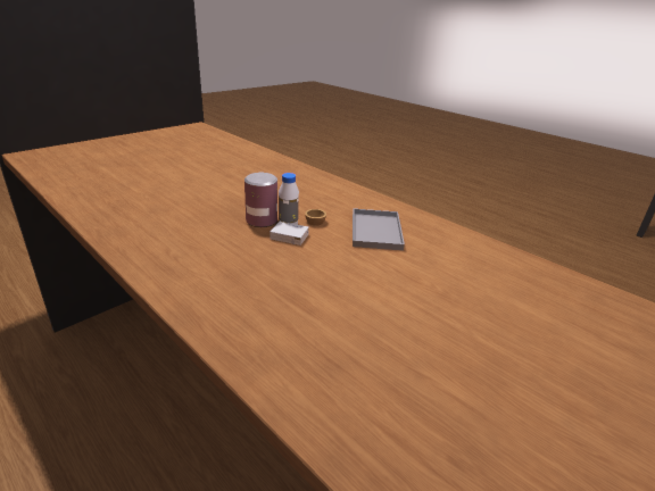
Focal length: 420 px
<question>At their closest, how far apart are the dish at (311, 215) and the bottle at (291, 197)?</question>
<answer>2 cm.</answer>
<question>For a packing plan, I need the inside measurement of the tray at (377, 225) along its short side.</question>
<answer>11 cm.</answer>
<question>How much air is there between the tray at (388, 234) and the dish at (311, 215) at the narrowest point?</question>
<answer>6 cm.</answer>
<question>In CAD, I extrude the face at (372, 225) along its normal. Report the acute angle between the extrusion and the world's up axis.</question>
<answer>0°.</answer>
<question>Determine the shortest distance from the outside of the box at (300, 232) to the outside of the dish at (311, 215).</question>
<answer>4 cm.</answer>
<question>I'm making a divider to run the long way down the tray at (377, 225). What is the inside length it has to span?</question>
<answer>15 cm.</answer>
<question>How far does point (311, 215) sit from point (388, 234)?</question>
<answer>19 cm.</answer>
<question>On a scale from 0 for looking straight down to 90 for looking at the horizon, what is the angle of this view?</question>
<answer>59°.</answer>
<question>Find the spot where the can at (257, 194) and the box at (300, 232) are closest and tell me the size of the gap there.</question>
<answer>2 cm.</answer>
